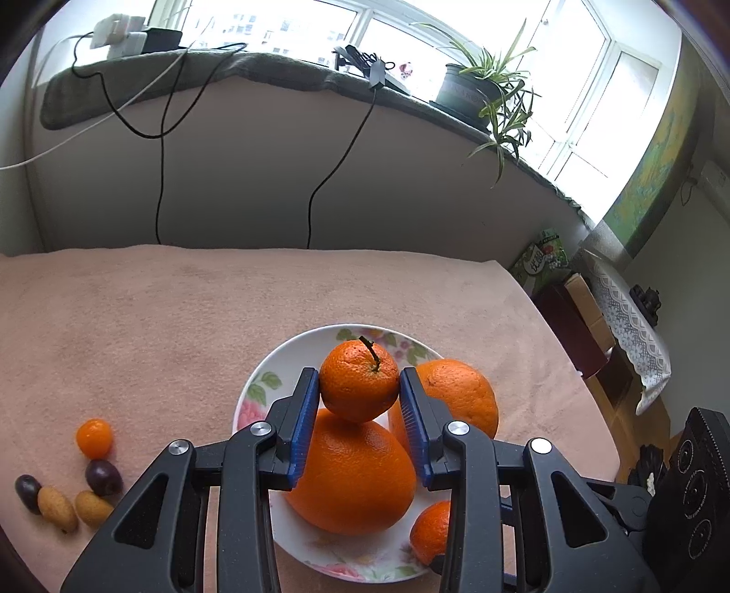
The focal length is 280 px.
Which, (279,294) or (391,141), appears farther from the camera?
(391,141)

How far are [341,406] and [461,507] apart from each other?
0.228 ft

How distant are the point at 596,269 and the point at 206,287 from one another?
132.6 centimetres

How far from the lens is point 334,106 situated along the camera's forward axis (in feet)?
0.998

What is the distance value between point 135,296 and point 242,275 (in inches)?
4.11

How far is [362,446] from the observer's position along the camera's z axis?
0.113 meters

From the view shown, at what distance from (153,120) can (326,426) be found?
38.1cm

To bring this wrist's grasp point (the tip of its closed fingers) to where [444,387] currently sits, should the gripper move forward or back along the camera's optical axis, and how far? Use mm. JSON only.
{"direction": "forward", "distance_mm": 23}

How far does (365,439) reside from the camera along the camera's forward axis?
117mm

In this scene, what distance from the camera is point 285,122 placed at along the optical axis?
0.974 feet

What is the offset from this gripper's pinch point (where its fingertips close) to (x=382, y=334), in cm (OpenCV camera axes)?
(1.8, -1.0, 8.5)

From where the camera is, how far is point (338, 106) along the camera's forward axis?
306 millimetres

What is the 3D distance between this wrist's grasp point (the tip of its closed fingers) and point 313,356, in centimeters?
6.7

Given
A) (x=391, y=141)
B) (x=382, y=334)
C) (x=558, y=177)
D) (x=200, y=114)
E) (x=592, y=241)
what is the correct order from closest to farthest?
(x=382, y=334)
(x=200, y=114)
(x=391, y=141)
(x=592, y=241)
(x=558, y=177)

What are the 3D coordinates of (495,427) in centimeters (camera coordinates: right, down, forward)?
(8.3, 7.6, 14.4)

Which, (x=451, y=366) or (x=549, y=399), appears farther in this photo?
(x=549, y=399)

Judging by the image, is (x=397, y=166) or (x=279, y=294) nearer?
(x=279, y=294)

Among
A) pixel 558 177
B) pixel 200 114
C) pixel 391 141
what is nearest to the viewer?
pixel 200 114

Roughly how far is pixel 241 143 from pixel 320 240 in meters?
0.209

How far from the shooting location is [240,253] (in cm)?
26.4

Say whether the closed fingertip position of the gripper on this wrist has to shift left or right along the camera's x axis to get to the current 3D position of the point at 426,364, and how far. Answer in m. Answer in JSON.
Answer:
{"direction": "right", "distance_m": 0.044}

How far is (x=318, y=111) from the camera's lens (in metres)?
0.301

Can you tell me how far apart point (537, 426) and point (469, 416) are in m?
0.173

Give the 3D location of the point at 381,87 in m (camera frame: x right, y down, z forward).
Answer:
(0.029, -0.288, 0.293)

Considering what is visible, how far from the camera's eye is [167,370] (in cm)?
16.0

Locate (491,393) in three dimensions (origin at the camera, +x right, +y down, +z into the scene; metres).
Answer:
(0.083, 0.056, 0.155)

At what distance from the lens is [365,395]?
108 millimetres
